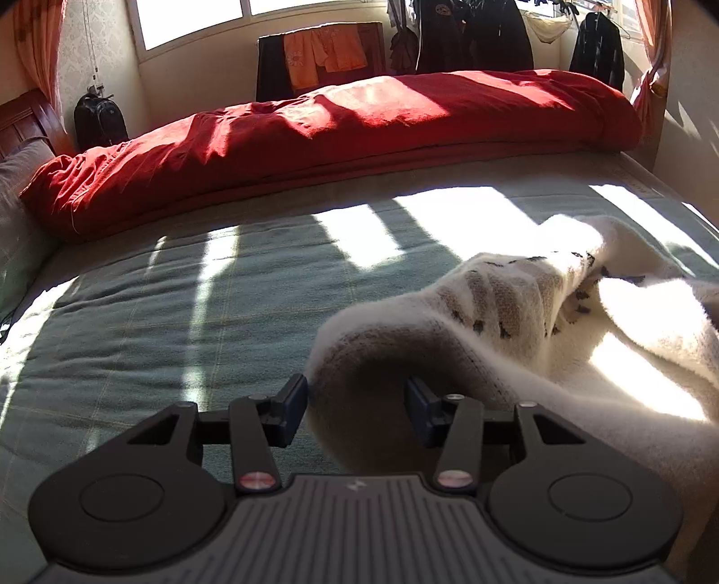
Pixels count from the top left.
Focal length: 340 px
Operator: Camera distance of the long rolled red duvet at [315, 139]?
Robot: Approx. 59.5 cm.
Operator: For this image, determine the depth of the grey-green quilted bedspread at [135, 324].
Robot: Approx. 39.4 cm.
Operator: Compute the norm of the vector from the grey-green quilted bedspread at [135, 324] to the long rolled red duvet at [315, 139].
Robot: Approx. 46.1 cm.
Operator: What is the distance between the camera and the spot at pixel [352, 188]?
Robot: Approx. 59.9 cm.
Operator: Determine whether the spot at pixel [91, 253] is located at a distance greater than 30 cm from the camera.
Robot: Yes.
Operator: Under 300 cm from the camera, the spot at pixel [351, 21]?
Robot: Yes.
